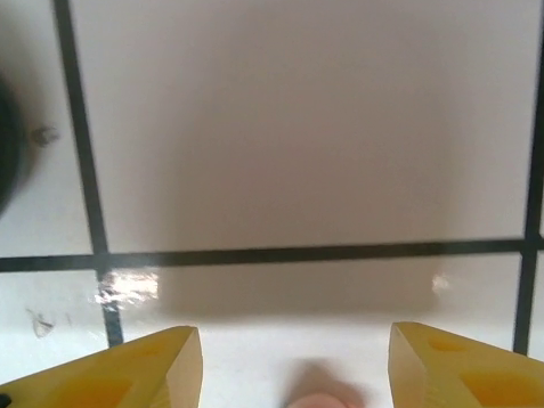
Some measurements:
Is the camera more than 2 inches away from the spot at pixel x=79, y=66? yes
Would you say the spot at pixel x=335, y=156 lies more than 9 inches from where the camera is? no
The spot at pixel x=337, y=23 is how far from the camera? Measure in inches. 3.5 inches
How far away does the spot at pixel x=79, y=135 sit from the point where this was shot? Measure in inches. 3.9 inches
